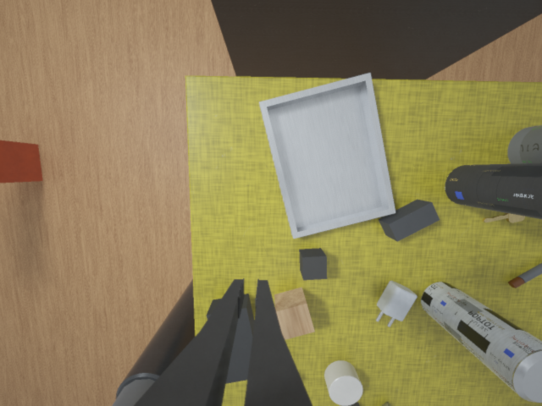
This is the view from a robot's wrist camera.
The arm's lateral step to align the jaws with the cube at (312, 264) is 6 centimetres right.
In the wrist camera image, the vertical offset of the can at (498, 188) from the gripper's pointing line is 5 centimetres up.
Measured against the claw, the tray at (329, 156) lies right.
The TCP must translate sideways to align with the plug, by 18 centimetres right.
